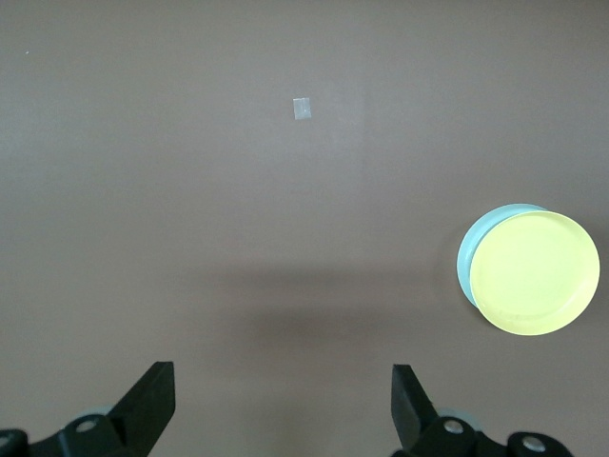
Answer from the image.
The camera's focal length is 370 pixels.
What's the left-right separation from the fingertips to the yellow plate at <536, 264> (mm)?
Around 309 millimetres right.
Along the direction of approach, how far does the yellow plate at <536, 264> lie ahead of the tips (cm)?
Approx. 31.5 centimetres.
